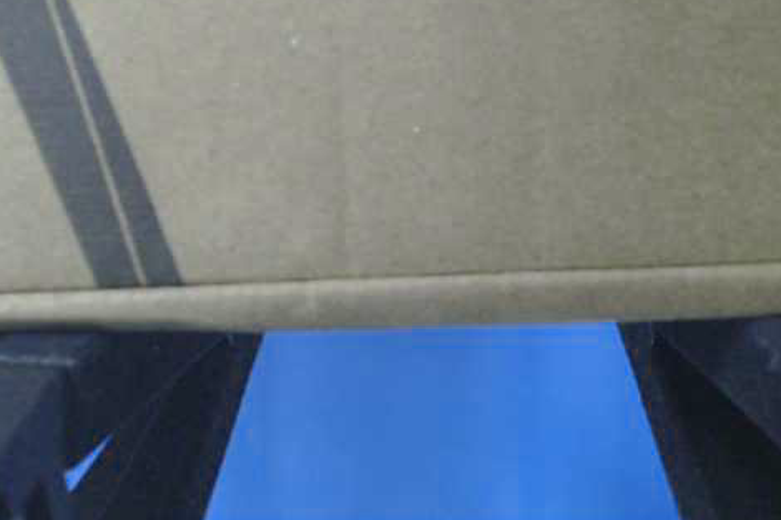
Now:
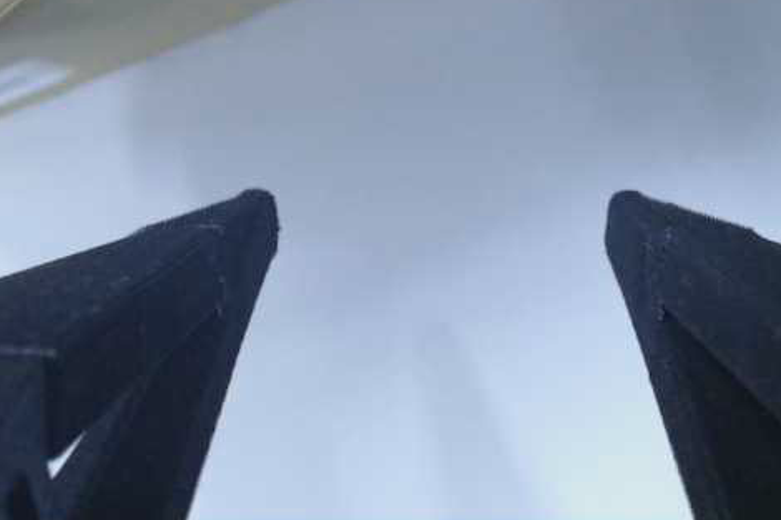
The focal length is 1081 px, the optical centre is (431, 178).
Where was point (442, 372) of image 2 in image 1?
out of view
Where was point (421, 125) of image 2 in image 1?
out of view
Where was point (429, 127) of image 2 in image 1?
out of view
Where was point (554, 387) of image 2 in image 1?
out of view
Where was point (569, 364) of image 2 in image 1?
out of view
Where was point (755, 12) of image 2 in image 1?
out of view
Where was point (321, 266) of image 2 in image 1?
out of view
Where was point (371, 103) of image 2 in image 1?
out of view
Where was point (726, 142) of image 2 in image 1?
out of view
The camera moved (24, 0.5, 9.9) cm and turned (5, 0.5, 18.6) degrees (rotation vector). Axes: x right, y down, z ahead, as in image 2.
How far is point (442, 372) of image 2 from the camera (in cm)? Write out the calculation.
Match in image 1: out of view, so can't triangulate
Depth by eye ≈ 25.7 cm
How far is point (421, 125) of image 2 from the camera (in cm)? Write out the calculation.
Match in image 1: out of view, so can't triangulate
Depth by eye ≈ 25.4 cm
